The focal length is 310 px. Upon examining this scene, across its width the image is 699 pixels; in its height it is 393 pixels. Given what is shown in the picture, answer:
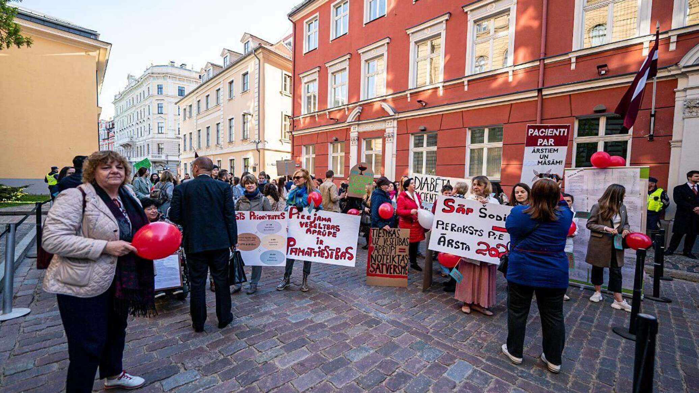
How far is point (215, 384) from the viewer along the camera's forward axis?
2.63 metres

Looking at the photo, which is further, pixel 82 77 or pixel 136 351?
pixel 82 77

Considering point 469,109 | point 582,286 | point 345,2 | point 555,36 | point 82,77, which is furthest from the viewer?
point 82,77

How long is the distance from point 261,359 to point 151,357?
3.50 ft

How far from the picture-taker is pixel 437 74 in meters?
12.1

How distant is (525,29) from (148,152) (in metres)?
62.7

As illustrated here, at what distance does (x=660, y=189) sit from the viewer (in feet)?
23.8

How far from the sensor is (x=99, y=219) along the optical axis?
2.13 meters

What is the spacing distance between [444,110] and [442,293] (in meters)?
8.41

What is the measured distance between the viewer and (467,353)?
3.20 m

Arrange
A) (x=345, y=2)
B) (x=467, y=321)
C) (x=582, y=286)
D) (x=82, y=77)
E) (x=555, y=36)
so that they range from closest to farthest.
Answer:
(x=467, y=321), (x=582, y=286), (x=555, y=36), (x=345, y=2), (x=82, y=77)

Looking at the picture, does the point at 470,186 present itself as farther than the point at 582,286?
Yes

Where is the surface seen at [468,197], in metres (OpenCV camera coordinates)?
(2.11, 0.02, 5.57)

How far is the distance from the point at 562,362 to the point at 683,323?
229 centimetres

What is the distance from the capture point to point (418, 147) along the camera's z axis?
1280 centimetres

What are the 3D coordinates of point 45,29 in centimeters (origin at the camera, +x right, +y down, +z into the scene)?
(-1849, -1014, 1898)

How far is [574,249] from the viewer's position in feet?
17.3

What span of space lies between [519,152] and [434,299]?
7.11m

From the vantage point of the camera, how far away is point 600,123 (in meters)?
8.47

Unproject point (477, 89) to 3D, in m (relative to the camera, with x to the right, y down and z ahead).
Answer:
(4.37, -3.65, 10.65)

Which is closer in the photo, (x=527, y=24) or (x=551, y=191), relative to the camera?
(x=551, y=191)

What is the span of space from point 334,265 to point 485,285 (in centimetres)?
306

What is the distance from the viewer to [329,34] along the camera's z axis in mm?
16469
